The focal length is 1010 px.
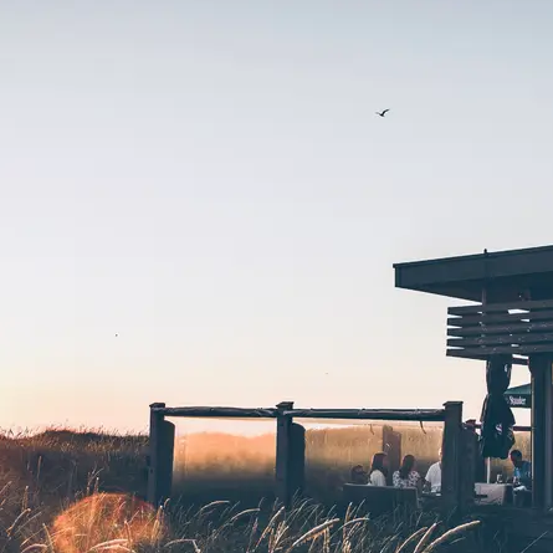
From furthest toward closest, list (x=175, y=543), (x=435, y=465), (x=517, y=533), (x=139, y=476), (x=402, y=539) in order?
(x=139, y=476) → (x=435, y=465) → (x=517, y=533) → (x=402, y=539) → (x=175, y=543)

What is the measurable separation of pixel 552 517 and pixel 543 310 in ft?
10.6

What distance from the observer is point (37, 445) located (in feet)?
58.4

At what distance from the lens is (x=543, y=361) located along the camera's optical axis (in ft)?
43.5

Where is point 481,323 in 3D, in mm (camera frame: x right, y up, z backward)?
(2672, -616, -13083)

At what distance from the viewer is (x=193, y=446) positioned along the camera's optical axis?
1236cm

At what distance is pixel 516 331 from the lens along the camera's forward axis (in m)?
12.8

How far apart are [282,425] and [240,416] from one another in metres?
0.79

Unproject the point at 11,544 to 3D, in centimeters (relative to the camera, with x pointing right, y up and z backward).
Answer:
(-145, -147, -552)

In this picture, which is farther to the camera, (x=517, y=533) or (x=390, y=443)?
(x=390, y=443)

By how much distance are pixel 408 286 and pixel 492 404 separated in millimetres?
2000

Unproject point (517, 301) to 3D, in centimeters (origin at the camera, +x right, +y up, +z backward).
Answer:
(316, -33, -1316)

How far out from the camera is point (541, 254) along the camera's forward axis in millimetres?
12618

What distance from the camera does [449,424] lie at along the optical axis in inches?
406

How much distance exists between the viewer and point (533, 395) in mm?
13227

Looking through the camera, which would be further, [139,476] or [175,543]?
[139,476]

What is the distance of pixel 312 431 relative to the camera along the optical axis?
11644 mm

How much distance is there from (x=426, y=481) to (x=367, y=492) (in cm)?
322

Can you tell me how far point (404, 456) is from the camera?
13.8 meters

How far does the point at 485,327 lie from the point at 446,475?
3.32 metres

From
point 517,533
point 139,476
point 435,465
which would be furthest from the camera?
point 139,476

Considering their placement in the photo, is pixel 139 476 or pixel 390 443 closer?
pixel 390 443

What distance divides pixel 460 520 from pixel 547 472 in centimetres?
382
